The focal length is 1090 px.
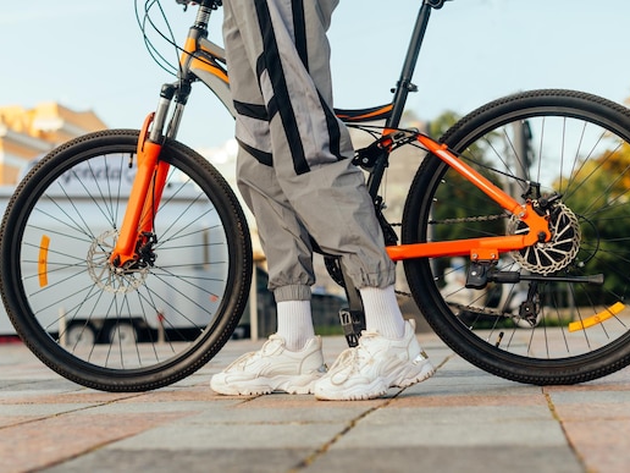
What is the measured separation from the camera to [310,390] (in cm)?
340

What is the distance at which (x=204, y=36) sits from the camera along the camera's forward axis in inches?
145

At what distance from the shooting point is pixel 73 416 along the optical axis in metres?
2.97

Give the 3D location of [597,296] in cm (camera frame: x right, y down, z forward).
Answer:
(112, 24, 433)

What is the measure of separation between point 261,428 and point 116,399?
43.9 inches

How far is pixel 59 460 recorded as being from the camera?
213 centimetres

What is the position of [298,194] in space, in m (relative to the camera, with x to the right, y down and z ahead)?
(-0.05, -0.12, 3.22)

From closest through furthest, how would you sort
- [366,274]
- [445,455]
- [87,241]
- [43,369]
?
[445,455] → [366,274] → [87,241] → [43,369]

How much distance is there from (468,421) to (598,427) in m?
0.30

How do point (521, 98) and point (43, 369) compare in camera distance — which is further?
point (43, 369)

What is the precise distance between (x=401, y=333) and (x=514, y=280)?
41 centimetres

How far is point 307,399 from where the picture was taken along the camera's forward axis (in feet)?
10.6

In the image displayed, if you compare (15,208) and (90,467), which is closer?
(90,467)

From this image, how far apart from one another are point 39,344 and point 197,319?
0.76 metres

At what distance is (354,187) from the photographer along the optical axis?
3.20 meters

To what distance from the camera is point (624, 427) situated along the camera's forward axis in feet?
7.62

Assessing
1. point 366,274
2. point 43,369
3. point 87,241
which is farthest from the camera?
point 43,369

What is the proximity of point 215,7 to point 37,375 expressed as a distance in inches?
95.3

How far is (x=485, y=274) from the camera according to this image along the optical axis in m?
3.46

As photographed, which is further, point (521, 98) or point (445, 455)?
point (521, 98)

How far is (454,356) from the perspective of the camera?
5.42 m

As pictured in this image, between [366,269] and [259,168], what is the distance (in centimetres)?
52

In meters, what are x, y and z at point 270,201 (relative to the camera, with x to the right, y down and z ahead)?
(-0.14, -0.11, 3.45)
